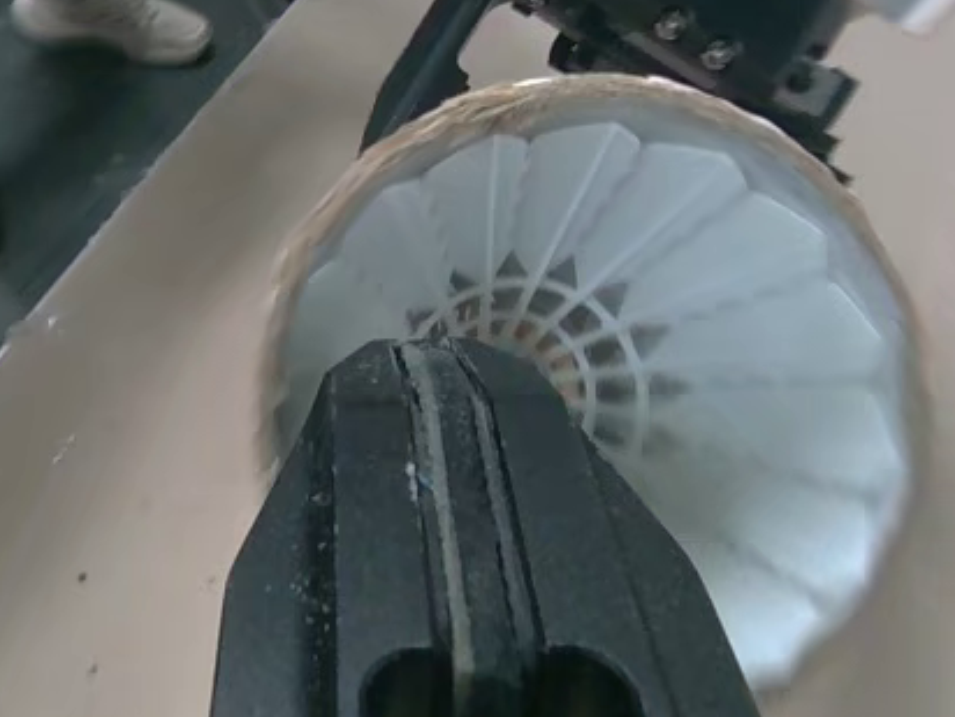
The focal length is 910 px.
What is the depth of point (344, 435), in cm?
6.9
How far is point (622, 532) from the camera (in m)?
0.07
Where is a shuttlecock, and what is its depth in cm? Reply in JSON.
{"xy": [647, 307], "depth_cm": 11.8}
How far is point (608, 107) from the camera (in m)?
0.10
